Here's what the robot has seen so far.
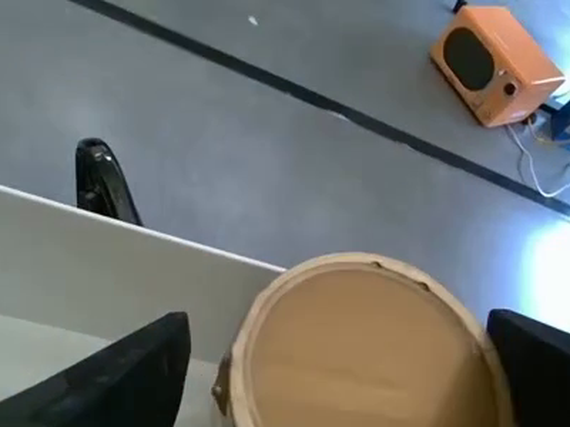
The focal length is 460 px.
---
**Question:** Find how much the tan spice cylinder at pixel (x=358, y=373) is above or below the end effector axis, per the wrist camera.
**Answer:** Down 0.5 cm

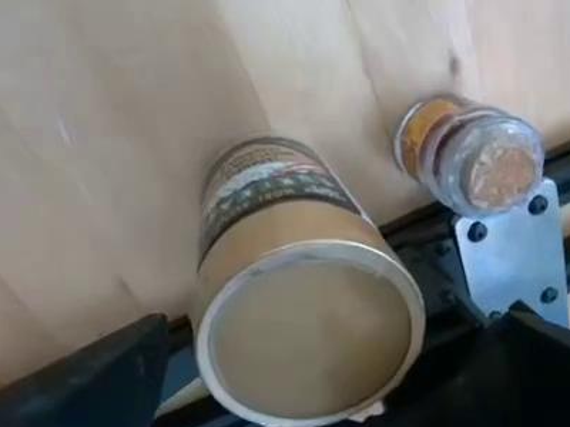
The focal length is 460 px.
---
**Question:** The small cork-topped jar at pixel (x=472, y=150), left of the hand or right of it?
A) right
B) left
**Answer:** A

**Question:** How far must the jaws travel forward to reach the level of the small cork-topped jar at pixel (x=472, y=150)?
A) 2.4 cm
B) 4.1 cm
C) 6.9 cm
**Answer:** C

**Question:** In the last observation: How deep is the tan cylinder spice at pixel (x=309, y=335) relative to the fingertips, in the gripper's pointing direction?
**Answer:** 0.6 cm

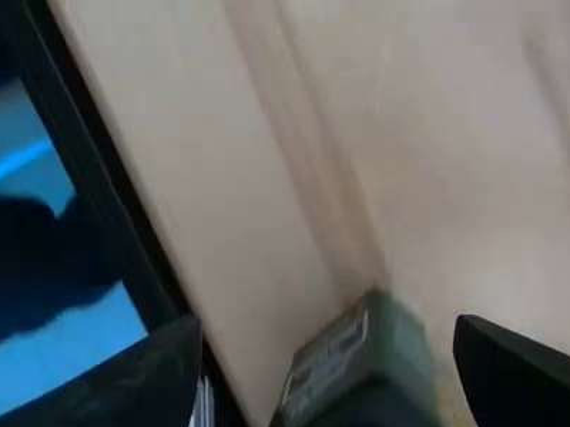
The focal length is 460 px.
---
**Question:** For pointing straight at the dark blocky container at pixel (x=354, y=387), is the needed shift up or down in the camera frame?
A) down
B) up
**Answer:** A

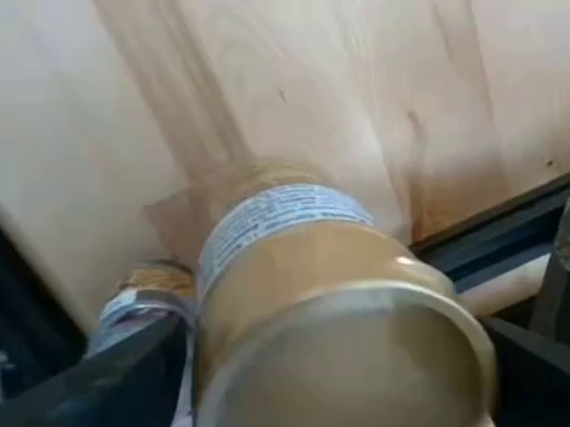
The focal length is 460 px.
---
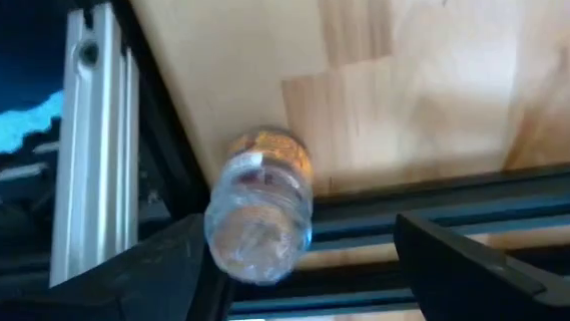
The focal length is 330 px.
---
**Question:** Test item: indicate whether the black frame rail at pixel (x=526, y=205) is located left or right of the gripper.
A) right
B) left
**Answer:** A

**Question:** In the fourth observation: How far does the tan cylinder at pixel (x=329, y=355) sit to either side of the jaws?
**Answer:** Left 0.4 cm

